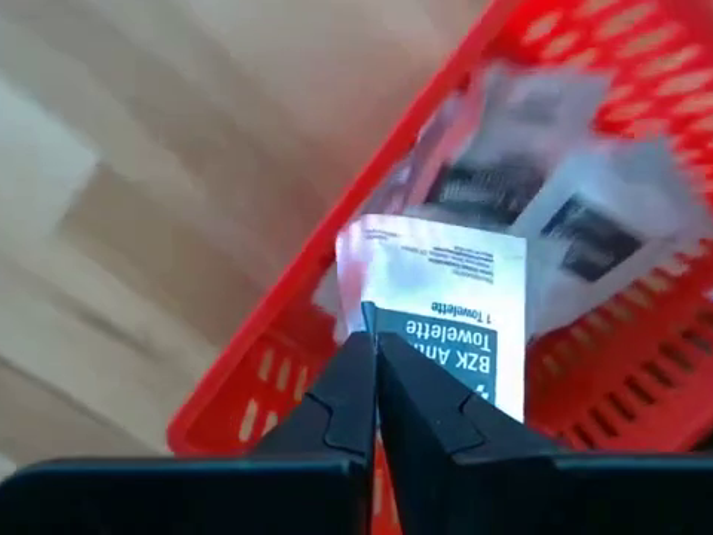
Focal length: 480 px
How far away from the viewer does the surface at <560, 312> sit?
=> approximately 16.7 centimetres
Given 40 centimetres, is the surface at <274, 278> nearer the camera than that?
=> yep
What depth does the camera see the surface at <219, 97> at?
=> approximately 14.7 centimetres
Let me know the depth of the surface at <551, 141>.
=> approximately 14.5 centimetres
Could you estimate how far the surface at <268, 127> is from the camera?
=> approximately 15.2 centimetres
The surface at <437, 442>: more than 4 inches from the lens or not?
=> nope
